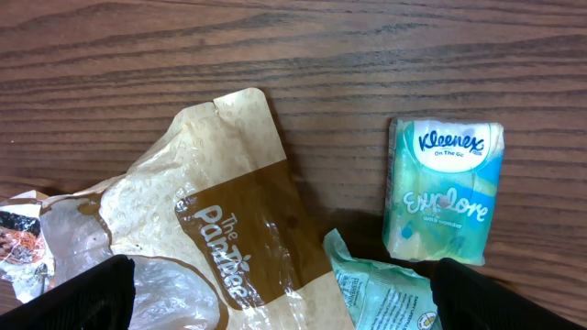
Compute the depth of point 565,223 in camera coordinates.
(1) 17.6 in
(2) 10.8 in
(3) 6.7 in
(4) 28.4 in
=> 3
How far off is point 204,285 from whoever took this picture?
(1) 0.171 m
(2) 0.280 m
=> 1
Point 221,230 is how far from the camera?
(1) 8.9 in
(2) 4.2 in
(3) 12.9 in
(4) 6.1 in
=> 4
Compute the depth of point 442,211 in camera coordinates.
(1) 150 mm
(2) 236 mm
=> 1
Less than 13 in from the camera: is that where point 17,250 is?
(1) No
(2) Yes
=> 2
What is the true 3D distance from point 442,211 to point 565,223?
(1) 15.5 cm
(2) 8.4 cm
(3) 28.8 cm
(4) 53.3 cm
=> 2
